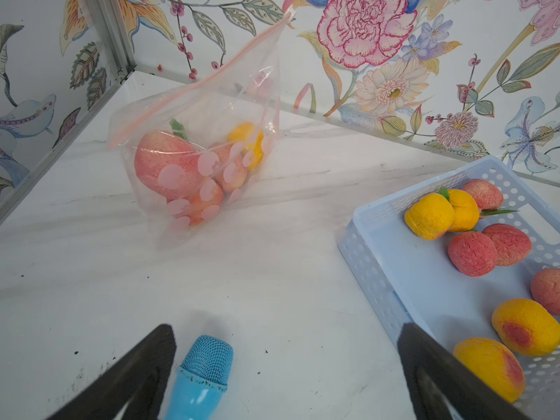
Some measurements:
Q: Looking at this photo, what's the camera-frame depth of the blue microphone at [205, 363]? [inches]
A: Roughly 8.4 inches
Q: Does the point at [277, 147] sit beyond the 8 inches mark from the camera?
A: Yes
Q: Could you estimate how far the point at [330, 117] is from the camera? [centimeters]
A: Roughly 51.0 centimeters
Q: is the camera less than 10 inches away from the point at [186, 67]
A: No
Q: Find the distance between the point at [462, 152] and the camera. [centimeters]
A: Roughly 54.9 centimeters
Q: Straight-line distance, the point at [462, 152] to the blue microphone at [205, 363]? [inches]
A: Roughly 25.9 inches
